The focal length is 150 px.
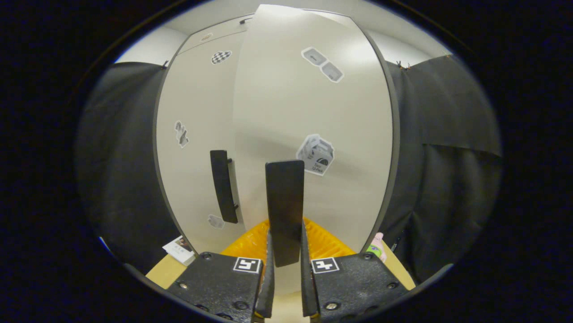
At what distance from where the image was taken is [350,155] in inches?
7.11

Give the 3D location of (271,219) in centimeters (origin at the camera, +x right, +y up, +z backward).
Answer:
(-1.4, -5.2, -11.4)

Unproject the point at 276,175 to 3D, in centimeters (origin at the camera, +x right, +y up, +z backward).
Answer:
(-0.8, -0.9, -10.9)

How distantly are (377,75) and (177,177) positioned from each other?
0.458m

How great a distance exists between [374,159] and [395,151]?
0.234 ft

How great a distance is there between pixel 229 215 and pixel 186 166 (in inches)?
5.91

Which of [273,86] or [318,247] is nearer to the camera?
[318,247]

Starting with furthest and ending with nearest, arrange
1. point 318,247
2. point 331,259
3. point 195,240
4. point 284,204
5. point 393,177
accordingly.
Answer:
point 195,240 → point 393,177 → point 284,204 → point 318,247 → point 331,259

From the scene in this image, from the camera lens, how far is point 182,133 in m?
0.236

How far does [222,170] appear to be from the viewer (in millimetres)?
214

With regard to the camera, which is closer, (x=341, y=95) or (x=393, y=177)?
(x=341, y=95)

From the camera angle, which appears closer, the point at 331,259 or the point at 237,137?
the point at 331,259

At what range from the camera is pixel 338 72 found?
0.143m

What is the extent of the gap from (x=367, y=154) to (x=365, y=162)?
0.013m

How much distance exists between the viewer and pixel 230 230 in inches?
11.48

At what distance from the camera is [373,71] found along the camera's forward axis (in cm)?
15.2

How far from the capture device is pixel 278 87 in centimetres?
12.9

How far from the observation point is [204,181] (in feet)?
0.851

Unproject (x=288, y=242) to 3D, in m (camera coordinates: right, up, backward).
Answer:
(0.001, -0.085, -0.120)

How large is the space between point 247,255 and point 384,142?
9.42 inches

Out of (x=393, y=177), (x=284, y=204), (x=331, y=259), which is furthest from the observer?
(x=393, y=177)

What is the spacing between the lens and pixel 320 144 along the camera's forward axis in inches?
6.40

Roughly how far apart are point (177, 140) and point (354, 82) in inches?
13.71
